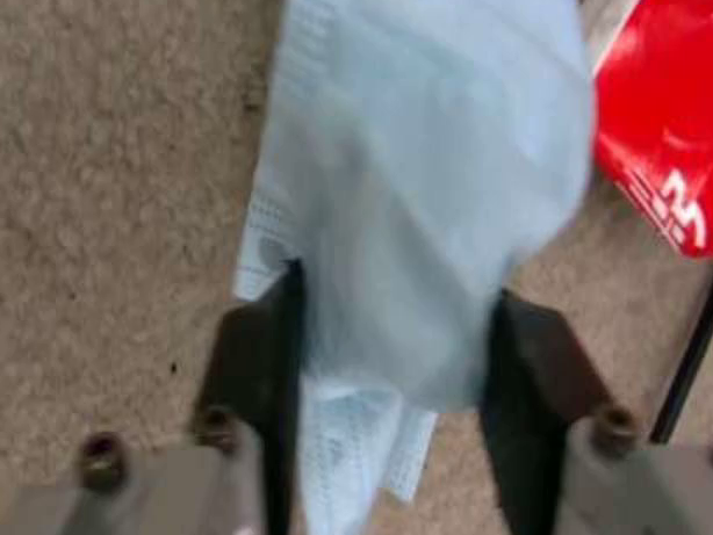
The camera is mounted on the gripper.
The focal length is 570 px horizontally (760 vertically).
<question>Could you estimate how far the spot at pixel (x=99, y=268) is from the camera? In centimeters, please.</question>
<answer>11.6 centimeters</answer>
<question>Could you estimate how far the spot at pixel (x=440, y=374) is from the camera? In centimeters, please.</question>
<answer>11.2 centimeters</answer>
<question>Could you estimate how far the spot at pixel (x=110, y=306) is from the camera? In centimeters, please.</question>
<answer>11.8 centimeters</answer>
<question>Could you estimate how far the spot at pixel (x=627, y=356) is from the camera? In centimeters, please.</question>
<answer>20.2 centimeters</answer>
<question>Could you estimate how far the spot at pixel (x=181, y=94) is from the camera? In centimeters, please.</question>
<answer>12.0 centimeters</answer>
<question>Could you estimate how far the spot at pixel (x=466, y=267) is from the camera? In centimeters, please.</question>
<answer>10.9 centimeters</answer>
